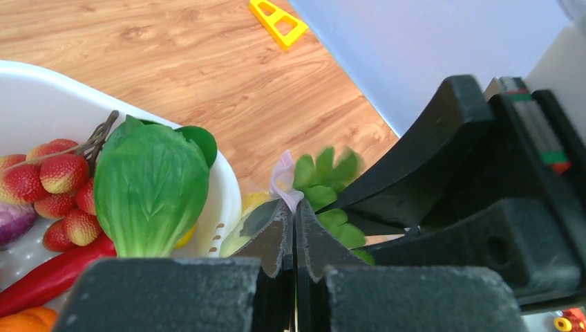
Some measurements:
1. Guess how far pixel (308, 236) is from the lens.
Close to 0.094 m.
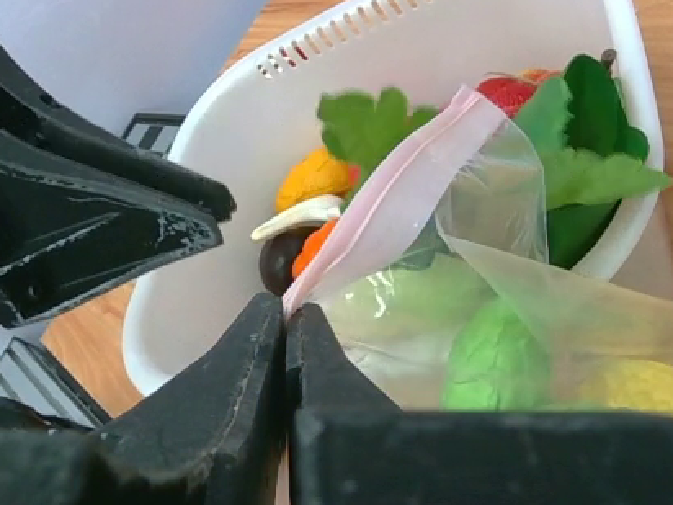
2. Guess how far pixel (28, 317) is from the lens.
Close to 0.250 m.
